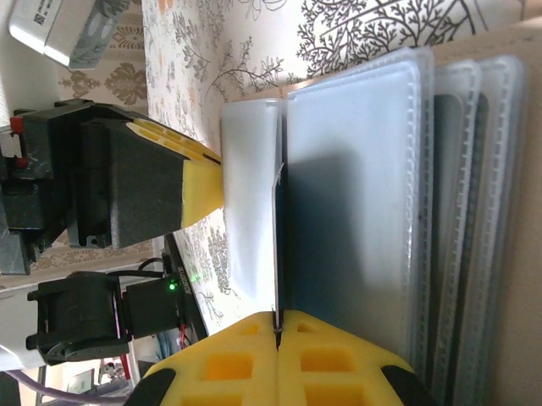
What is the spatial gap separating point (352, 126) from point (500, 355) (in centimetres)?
5.8

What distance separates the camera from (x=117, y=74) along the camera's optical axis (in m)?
0.516

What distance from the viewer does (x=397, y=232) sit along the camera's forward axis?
7.3cm

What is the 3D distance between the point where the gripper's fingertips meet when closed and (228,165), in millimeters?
88

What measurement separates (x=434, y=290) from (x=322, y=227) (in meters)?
0.035

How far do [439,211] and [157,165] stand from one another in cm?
12.1

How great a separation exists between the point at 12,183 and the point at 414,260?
0.474ft

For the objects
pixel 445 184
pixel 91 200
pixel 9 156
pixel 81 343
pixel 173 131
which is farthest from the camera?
pixel 81 343

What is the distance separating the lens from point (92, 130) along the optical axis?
0.474 feet

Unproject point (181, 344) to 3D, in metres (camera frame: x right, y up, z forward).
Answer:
(-0.112, -0.173, 0.400)

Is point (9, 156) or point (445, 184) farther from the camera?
point (9, 156)

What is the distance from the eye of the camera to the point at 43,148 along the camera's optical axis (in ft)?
0.406

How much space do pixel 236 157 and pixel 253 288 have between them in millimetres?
62

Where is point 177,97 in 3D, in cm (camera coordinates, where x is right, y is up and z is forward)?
(-9.0, 9.9, 30.9)

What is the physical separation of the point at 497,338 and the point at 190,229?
29.9 cm

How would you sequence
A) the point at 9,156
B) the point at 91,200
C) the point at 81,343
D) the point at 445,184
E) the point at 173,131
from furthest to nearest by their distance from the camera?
the point at 81,343, the point at 173,131, the point at 91,200, the point at 9,156, the point at 445,184

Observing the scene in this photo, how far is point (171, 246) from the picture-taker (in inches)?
17.14

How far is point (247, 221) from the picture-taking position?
0.150 metres

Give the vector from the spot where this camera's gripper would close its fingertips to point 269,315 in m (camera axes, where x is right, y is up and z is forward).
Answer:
(-0.002, 0.006, -0.006)

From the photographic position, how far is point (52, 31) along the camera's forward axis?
0.438 feet

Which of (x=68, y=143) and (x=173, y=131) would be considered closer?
(x=68, y=143)

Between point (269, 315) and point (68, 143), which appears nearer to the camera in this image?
point (269, 315)

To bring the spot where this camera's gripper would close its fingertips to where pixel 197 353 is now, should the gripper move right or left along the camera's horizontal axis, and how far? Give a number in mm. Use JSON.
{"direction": "left", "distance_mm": 17}

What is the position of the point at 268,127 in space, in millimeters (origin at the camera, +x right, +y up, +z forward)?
(-2, 27, 118)

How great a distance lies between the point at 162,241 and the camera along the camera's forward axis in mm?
515

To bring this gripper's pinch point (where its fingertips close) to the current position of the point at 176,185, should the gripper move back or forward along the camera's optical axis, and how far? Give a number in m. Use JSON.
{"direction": "forward", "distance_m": 0.063}

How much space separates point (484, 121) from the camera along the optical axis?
6.1 cm
